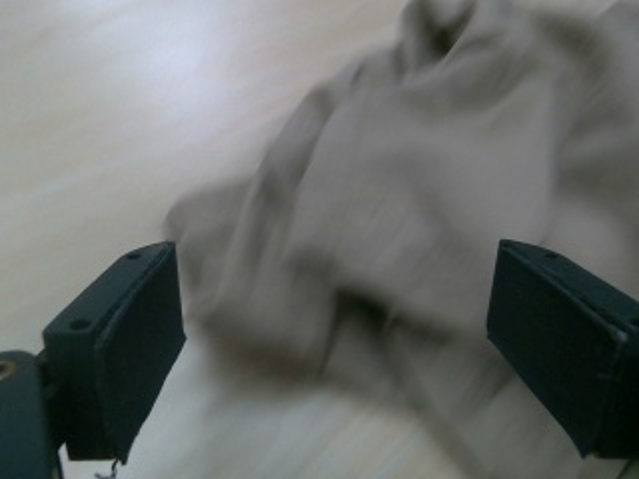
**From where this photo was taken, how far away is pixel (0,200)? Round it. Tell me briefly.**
Roughly 18 centimetres.

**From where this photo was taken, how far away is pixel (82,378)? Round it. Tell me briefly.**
Roughly 6 centimetres.

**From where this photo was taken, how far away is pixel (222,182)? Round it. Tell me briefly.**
Roughly 20 centimetres.

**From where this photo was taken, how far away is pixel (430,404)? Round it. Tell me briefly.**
Roughly 16 centimetres.

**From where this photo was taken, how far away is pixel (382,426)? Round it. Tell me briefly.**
Roughly 16 centimetres.

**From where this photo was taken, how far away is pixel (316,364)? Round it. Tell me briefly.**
Roughly 16 centimetres.

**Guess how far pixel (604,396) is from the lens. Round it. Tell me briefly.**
7 centimetres from the camera.

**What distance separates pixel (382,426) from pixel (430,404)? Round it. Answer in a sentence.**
They're about 2 centimetres apart.

